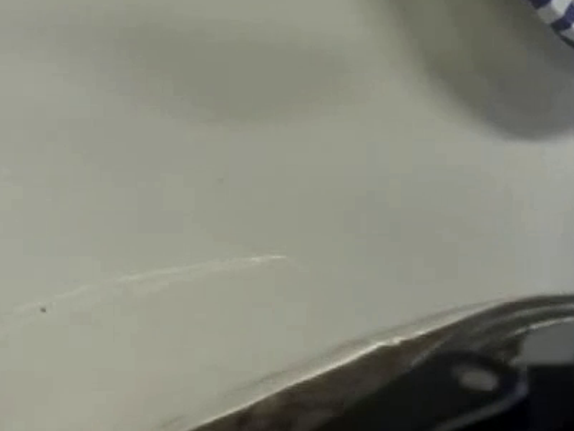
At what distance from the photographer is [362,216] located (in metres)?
0.301

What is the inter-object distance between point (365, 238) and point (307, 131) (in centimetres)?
3.6

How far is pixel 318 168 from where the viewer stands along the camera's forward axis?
292 mm

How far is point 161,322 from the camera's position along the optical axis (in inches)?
10.66

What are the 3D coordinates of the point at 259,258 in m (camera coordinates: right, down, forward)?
(-0.007, 0.011, 0.285)

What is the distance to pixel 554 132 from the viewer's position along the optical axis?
1.115 ft

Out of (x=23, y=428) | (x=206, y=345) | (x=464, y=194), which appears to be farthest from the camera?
(x=464, y=194)

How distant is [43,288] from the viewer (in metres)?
0.255

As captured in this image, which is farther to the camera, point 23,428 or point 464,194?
point 464,194

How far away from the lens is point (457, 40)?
317mm

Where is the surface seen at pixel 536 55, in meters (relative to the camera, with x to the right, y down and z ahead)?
(0.081, -0.052, 0.334)

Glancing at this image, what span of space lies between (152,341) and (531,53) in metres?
0.153

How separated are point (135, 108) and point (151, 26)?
0.021m

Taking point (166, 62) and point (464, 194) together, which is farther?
point (464, 194)

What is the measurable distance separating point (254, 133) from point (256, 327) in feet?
0.169

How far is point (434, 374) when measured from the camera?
0.119 meters

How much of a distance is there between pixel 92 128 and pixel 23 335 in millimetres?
51

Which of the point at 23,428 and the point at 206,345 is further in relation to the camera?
the point at 206,345

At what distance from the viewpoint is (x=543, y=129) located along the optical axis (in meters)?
0.337

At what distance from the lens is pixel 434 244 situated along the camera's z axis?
1.036 ft

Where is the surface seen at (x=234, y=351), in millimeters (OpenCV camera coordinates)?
(-13, 36, 282)

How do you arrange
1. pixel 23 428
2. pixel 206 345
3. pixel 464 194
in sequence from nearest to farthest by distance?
pixel 23 428, pixel 206 345, pixel 464 194

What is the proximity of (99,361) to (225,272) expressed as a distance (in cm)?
3.9
